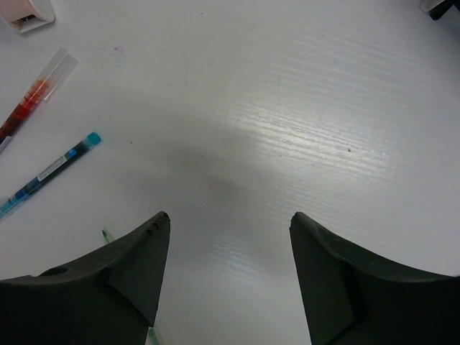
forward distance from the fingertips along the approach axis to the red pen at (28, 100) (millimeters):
114
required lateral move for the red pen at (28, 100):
left
